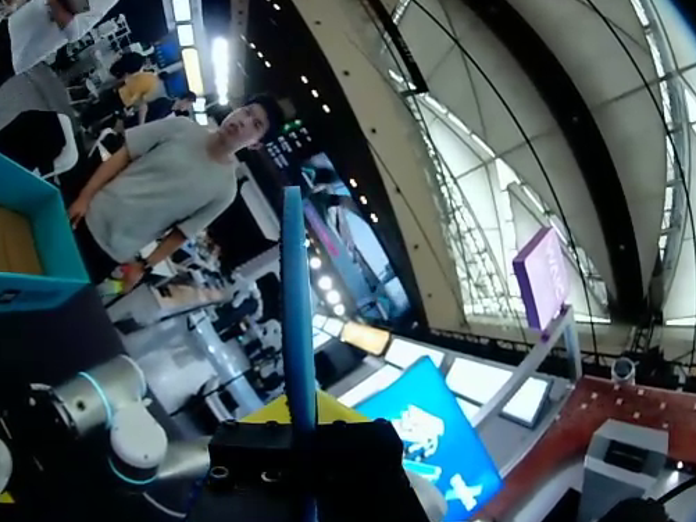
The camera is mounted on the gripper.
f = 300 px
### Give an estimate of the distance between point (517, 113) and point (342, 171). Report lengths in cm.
417.3 cm

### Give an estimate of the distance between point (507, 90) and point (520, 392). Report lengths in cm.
535.4 cm

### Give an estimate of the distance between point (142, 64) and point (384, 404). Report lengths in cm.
543.3 cm

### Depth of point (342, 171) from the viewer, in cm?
658.0 cm

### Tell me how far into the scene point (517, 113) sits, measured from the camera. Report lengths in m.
4.660 m

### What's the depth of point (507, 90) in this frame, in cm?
454.0 cm

